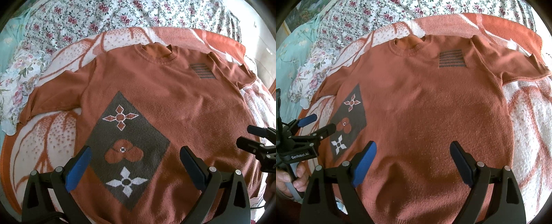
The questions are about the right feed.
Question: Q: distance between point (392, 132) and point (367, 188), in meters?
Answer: About 0.13 m, straight-line.

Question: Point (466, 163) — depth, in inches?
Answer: That's 3 in.

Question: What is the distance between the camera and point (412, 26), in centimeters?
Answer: Looks like 35 cm.

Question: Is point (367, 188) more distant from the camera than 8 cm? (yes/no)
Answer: yes

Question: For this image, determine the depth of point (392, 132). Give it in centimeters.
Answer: Roughly 20 cm.

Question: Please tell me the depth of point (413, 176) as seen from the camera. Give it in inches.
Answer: It's about 6 in away.

